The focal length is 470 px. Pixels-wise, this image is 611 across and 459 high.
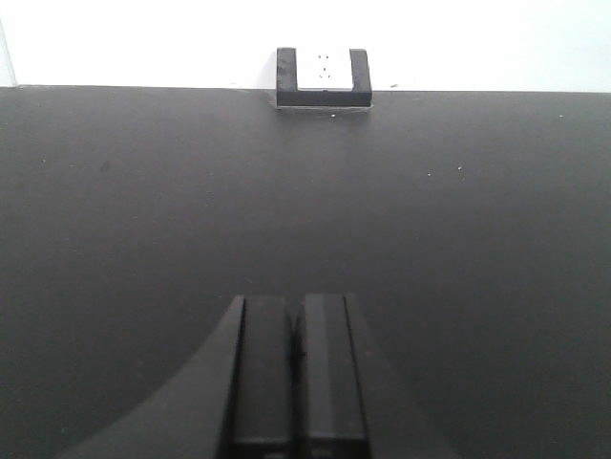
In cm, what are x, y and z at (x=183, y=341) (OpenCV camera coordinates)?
(-7.3, 8.9, 31.5)

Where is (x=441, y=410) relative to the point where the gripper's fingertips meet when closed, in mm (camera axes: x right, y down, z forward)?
(84, 85, 150)

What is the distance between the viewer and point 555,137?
2.127 feet

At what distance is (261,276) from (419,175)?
0.822 feet

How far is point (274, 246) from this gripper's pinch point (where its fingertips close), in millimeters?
286

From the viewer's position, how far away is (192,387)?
0.082 metres

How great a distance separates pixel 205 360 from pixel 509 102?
793 mm

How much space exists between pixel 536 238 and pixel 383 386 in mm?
400

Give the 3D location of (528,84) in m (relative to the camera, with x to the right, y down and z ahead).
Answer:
(0.401, -0.211, 0.809)

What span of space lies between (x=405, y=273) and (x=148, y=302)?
0.654 feet

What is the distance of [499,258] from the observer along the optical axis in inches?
15.75

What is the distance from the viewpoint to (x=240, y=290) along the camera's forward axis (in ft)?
1.173

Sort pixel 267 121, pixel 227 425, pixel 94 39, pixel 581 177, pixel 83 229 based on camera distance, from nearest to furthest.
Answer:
pixel 227 425 → pixel 83 229 → pixel 581 177 → pixel 267 121 → pixel 94 39

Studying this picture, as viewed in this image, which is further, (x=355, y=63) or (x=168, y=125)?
(x=355, y=63)

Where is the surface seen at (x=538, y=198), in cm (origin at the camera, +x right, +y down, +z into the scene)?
(25.5, -1.0, 49.3)

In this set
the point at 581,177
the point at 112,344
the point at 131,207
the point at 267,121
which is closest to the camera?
the point at 112,344

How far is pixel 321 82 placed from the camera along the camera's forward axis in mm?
715

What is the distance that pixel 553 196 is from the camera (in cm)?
49.9

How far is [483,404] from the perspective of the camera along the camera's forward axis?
27.5 cm

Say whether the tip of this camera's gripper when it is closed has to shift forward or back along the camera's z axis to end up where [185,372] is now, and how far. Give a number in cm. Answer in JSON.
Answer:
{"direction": "back", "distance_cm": 3.3}

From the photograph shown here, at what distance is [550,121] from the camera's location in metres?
0.698

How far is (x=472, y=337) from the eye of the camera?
321 mm

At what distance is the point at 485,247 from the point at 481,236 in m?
0.016

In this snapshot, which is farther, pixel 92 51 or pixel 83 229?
pixel 92 51

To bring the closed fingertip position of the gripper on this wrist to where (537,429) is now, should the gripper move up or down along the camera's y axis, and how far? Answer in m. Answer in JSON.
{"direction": "down", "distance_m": 0.092}

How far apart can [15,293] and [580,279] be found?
432mm

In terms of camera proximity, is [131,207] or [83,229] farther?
[131,207]
